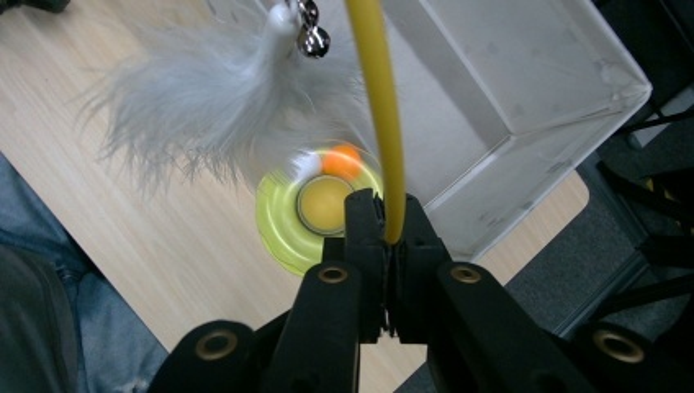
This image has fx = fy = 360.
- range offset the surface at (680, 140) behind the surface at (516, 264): 33.9 in
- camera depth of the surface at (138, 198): 16.8 in
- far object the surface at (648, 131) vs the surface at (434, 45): the surface at (648, 131)
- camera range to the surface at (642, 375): 2.0 in
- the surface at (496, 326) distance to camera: 2.3 in
